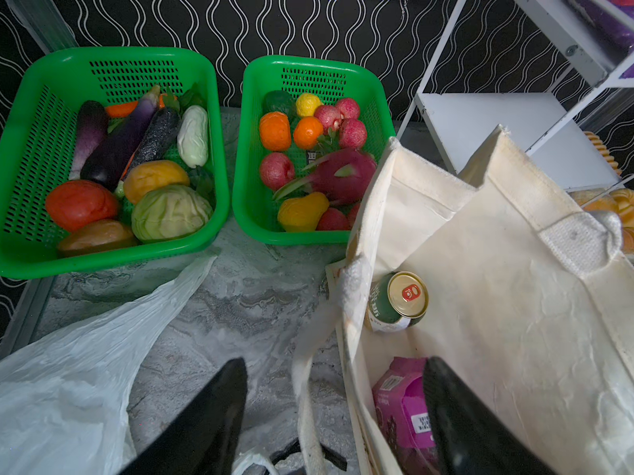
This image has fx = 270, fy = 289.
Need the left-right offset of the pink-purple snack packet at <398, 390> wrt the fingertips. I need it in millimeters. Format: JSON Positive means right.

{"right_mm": 65}

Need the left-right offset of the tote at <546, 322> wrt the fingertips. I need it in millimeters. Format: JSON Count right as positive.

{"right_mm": 166}

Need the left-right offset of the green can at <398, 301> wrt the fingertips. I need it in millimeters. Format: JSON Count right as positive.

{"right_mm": 76}

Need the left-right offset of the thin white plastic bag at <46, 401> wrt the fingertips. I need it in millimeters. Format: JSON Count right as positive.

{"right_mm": -242}

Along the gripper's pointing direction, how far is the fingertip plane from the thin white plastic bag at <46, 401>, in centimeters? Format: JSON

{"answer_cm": 7.8}

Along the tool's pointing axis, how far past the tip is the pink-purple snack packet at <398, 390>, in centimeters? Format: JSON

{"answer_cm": 11.2}

